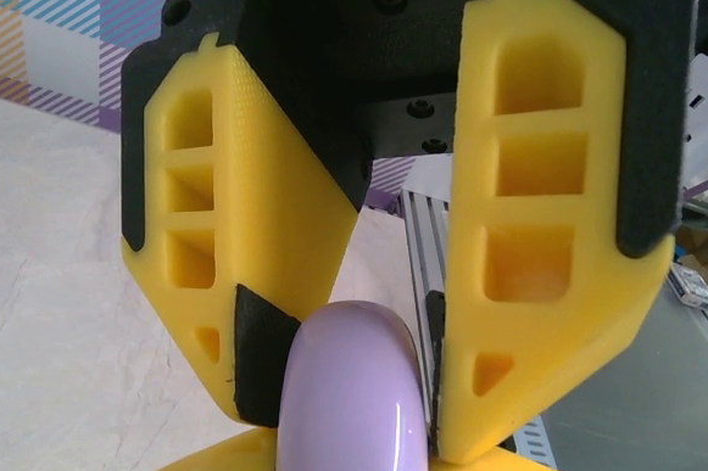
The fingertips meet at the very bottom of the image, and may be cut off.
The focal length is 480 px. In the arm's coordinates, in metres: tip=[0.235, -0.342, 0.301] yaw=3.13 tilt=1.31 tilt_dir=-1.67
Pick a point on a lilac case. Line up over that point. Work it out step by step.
Lilac case: pixel (354, 465)
Going straight down, the gripper lands at: (354, 452)
Gap right in the picture ≈ -0.011 m
Gap up in the picture ≈ -0.019 m
Picture right, in the arm's axes = (cos(yaw), sin(yaw)) = (cos(3.13), sin(3.13)) = (-1.000, 0.012)
Picture up, in the arm's axes = (-sin(yaw), cos(yaw)) = (-0.012, -1.000)
Move = gap right × picture right + gap up × picture up = -0.011 × (-1.000, 0.012) + (-0.019) × (-0.012, -1.000) = (0.011, 0.019) m
Goal = tip + move = (0.235, -0.342) + (0.011, 0.019) = (0.246, -0.323) m
Length of the move = √(0.011² + 0.019²) = 0.022 m
Lined up already (within 0.02 m)? 0.022 ≥ 0.02, so no
